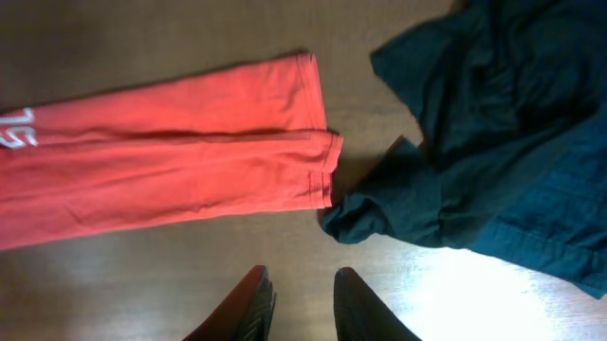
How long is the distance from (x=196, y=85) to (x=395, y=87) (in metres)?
0.234

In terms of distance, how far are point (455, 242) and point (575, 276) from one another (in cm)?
15.2

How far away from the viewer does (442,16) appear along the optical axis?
0.347 meters

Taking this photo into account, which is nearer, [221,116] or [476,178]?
[476,178]

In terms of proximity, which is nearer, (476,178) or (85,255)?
(476,178)

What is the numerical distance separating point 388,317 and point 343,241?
0.304 m

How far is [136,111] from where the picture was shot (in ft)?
1.216

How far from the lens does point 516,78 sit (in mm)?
314

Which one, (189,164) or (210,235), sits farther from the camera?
(210,235)

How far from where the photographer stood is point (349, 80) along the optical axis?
0.363m

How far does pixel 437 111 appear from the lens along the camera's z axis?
0.341 m

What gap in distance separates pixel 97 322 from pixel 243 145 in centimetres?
33.0

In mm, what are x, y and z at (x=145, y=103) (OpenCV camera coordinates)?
(-187, -79, 369)

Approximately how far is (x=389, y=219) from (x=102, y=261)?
37.8cm

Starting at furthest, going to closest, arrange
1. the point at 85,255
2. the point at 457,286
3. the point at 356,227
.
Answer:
1. the point at 85,255
2. the point at 457,286
3. the point at 356,227

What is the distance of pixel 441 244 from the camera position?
0.329m

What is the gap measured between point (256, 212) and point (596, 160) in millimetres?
389

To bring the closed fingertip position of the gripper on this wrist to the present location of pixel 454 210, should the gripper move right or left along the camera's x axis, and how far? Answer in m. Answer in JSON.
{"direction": "right", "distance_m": 0.161}

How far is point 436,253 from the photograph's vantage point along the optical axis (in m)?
0.377

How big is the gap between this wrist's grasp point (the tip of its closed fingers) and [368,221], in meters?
0.271

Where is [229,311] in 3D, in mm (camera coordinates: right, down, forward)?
(-15, 30, 64)

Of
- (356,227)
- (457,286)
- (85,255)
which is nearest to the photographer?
(356,227)

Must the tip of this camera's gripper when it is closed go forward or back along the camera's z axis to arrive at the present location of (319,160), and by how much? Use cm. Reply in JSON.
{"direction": "forward", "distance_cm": 26.4}

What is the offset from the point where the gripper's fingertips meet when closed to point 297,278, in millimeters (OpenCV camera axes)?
(-4, 105, 299)

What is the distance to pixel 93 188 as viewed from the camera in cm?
38.6

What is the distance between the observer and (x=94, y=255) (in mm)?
412

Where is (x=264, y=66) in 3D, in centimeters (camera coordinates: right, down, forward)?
(-4.3, -12.1, 36.1)
